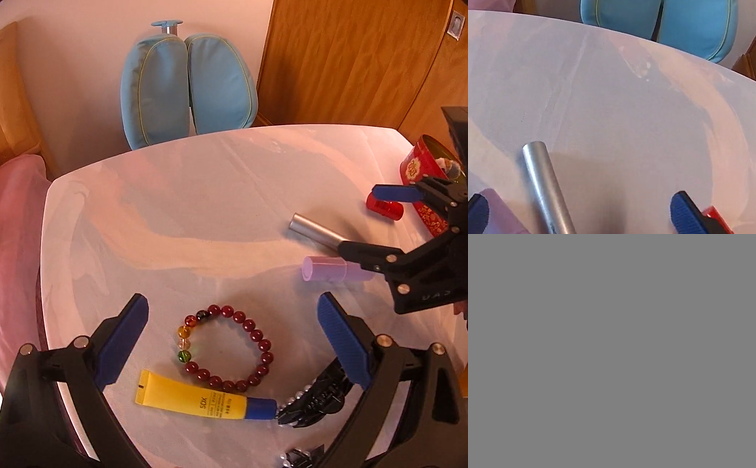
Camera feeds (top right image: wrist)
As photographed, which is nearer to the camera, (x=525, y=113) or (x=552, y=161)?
(x=552, y=161)

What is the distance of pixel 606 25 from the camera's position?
60.1 centimetres

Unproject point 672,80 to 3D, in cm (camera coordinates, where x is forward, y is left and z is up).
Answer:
(22.6, -6.1, 3.7)

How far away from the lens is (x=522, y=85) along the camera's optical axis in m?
0.20

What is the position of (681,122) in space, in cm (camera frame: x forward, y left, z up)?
(19.9, -6.2, -0.5)

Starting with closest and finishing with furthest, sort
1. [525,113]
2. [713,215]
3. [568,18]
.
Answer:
[713,215], [525,113], [568,18]

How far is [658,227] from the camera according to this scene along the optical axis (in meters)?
0.15

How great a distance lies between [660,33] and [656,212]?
59.1 centimetres

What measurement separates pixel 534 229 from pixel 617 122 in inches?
4.15

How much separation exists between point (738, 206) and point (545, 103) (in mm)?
186

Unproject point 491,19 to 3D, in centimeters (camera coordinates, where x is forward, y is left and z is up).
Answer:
(26.3, 15.8, 13.6)

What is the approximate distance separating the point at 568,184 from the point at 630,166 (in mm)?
47

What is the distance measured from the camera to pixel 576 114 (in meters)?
0.19

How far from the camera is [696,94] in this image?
0.22 meters

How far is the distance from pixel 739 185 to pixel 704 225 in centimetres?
11.3

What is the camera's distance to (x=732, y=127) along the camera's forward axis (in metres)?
0.20

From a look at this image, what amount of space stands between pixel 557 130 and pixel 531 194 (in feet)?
0.18

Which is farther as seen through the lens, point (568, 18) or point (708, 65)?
point (568, 18)

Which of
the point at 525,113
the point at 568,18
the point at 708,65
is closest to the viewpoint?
the point at 525,113

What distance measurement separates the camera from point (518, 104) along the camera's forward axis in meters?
0.19

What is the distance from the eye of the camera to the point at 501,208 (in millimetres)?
124

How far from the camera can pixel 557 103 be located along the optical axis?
0.19 metres

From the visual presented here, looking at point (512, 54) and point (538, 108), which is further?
point (512, 54)
